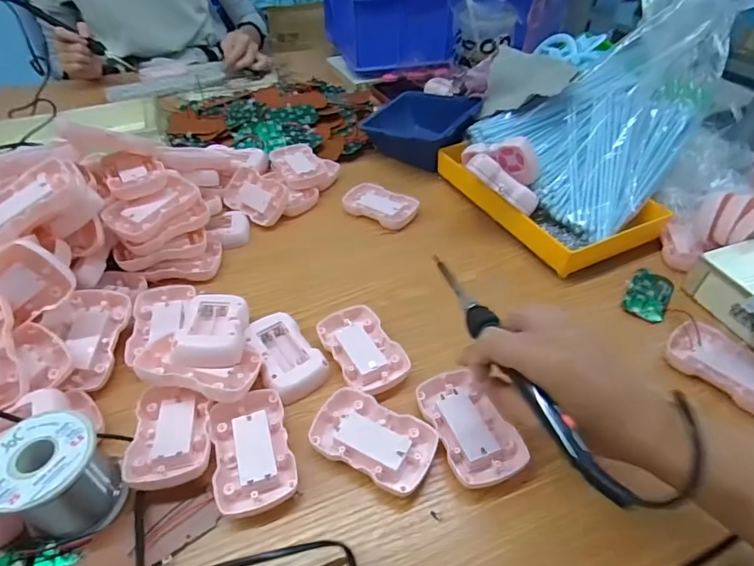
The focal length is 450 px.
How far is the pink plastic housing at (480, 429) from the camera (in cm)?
34.0
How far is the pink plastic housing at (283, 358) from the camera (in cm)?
39.1
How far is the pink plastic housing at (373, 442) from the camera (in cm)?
33.1
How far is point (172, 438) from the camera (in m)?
0.322
